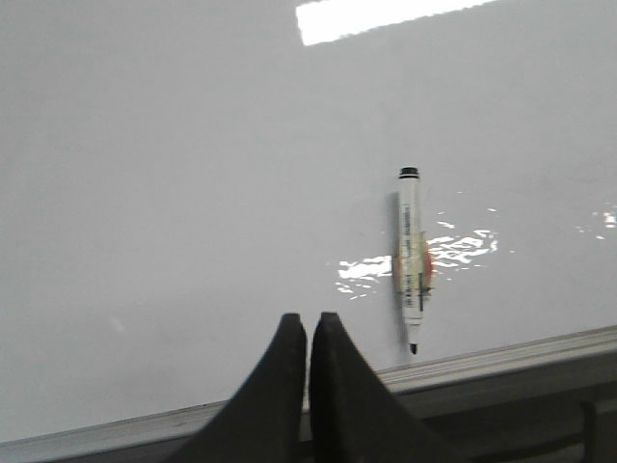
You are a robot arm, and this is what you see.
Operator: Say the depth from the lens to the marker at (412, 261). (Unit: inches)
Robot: 13.6 in.
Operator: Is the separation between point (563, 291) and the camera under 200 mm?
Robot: No.
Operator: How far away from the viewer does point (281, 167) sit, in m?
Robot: 0.381 m.
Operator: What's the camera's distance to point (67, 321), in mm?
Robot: 362 mm.
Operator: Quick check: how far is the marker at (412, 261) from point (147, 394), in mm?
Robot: 218 mm.
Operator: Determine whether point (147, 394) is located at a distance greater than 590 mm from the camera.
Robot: No.
